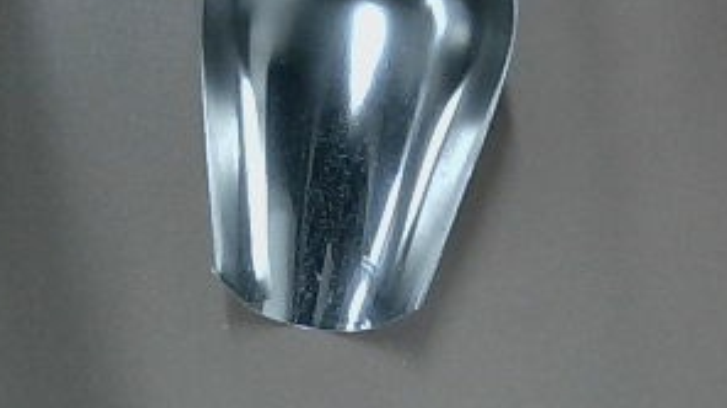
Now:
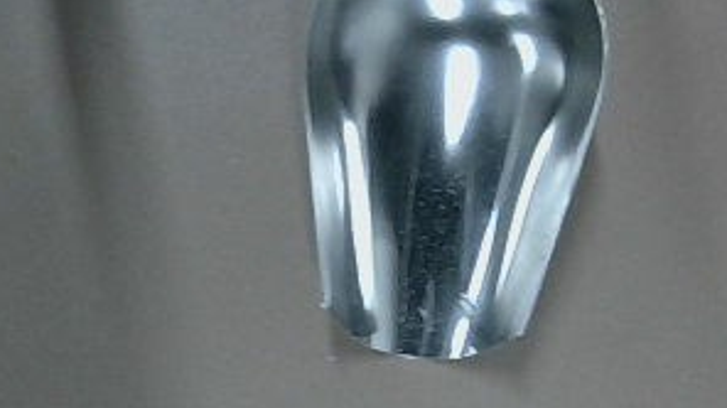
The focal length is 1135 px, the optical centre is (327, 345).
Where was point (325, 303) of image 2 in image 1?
[216, 268]
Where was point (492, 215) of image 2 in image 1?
[395, 181]
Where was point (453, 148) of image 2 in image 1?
[358, 110]
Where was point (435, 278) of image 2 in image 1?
[336, 247]
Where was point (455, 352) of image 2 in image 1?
[351, 325]
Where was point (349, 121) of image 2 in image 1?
[248, 78]
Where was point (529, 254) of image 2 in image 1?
[430, 224]
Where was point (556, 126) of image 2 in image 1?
[463, 90]
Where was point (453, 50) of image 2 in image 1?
[360, 7]
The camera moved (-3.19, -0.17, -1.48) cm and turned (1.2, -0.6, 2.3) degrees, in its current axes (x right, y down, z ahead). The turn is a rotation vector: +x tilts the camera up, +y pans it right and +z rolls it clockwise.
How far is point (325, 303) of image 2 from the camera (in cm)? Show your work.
In image 1: (216, 268)
Lens distortion: small
Without the rotation = (216, 268) rotated by (-1.2, 0.6, -2.3) degrees = (226, 296)
Shift in x = 226 − 325 = -99 px
Pixels from centre = 226 − 327 = -101 px
Depth = (focal length × move right − pixels from centre × move ahead) ÷ shift = (1135 × (-3.19) − (-101) × (-1.48)) ÷ (-99) = (-3620.65 − 149.48) ÷ (-99) = -3770.13 ÷ (-99) = 38.1 cm
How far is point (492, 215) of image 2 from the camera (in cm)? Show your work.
In image 1: (395, 181)
Lens distortion: small
Without the rotation = (395, 181) rotated by (-1.2, 0.6, -2.3) degrees = (401, 202)
Shift in x = 401 − 492 = -91 px
Pixels from centre = 401 − 327 = 74 px
Depth = (focal length × move right − pixels from centre × move ahead) ÷ shift = (1135 × (-3.19) − 74 × (-1.48)) ÷ (-91) = (-3620.65 − (-109.52)) ÷ (-91) = -3511.13 ÷ (-91) = 38.6 cm
